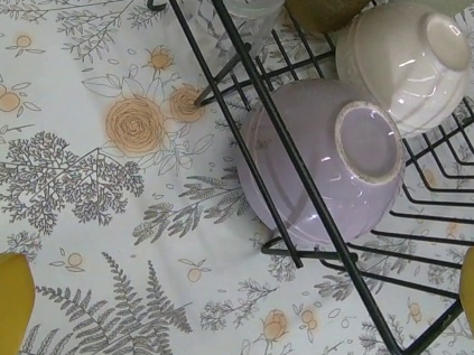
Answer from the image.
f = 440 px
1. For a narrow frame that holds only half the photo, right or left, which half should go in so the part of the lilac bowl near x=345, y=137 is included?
Right.
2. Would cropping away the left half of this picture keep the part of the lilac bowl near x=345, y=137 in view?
Yes.
